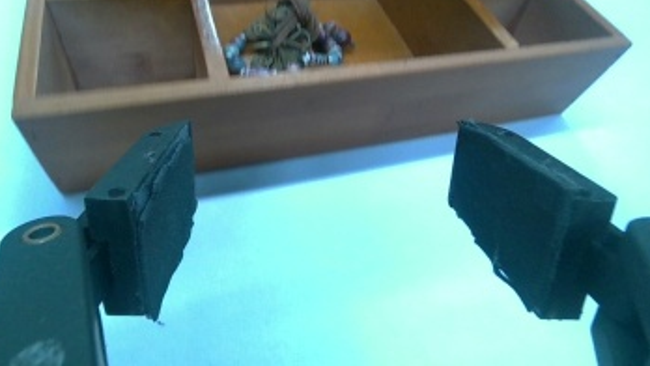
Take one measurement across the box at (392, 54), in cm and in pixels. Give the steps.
Physical size ≈ 25.5 cm
Opposite edges: (21, 54), (621, 54)
Size in pixels = 621 − 21 = 600 px
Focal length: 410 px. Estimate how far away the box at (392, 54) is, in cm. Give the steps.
Distance = focal length × physical size / size in pixels = 410 × 25.5 / 600 = 17.4 cm
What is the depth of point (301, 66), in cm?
20.7
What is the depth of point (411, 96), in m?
0.170
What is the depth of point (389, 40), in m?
0.244
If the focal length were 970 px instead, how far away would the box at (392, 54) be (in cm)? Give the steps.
Distance = focal length × physical size / size in pixels = 970 × 25.5 / 600 = 41.2 cm
